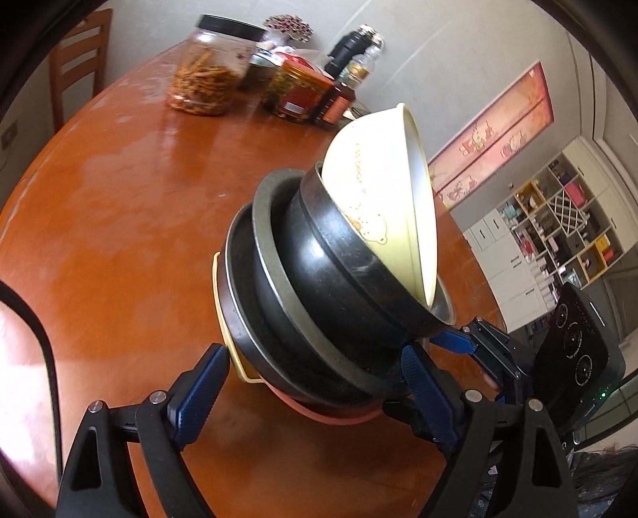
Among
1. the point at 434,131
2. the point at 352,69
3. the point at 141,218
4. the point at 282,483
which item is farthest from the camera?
the point at 434,131

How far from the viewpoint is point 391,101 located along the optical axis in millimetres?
1067

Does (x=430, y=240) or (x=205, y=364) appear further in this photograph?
(x=430, y=240)

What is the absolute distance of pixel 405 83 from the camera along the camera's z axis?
37.78 inches

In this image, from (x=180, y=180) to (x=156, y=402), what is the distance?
0.587 ft

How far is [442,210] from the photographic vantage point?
1.932 ft

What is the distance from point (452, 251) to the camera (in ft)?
1.48

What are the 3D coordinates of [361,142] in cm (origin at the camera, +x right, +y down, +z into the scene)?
(1.9, -5.7, 9.0)

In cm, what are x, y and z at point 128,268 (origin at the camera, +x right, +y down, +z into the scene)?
(-11.7, -0.6, 11.9)

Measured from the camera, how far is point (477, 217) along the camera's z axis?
103.16 inches

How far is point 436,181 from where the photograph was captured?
5.966 ft

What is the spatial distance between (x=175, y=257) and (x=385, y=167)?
0.14 m

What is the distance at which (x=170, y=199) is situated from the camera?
0.16 metres

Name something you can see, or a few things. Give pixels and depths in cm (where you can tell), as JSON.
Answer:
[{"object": "orange table", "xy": [120, 219], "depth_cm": 12.8}, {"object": "wooden chair", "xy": [76, 60]}, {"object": "red tin", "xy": [295, 96], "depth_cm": 31.5}, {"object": "tilted cream bowl", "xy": [379, 199]}, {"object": "black bowl", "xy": [331, 271], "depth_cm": 9.3}]

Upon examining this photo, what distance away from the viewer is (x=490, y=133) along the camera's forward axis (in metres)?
1.32

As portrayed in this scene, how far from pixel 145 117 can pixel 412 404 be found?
0.37 metres

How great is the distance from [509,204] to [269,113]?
3398 mm
